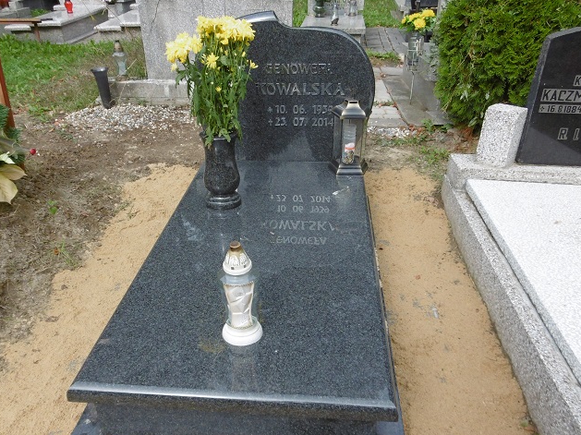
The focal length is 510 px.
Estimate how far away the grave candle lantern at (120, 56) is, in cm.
462.0
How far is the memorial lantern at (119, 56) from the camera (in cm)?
462.0
